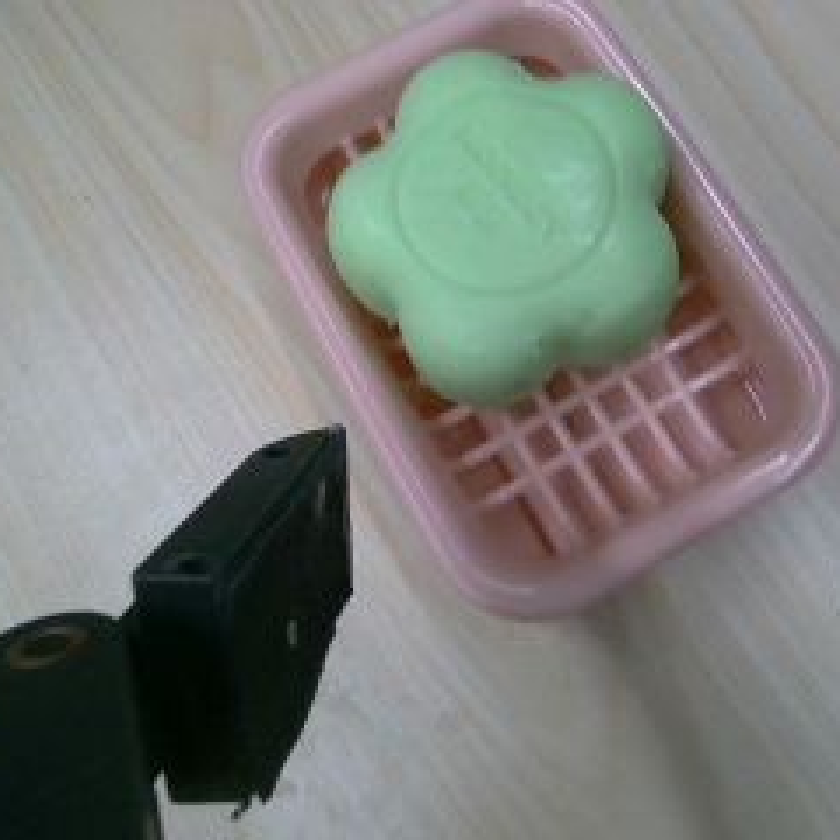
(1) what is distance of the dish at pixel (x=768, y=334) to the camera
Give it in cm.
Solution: The depth is 15.5 centimeters.
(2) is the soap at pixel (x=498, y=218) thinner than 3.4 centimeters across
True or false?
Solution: false
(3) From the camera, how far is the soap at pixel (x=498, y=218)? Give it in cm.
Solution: Maybe 13.0 centimeters.
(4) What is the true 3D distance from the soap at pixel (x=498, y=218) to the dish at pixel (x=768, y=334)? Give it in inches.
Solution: Roughly 2.4 inches in a straight line.
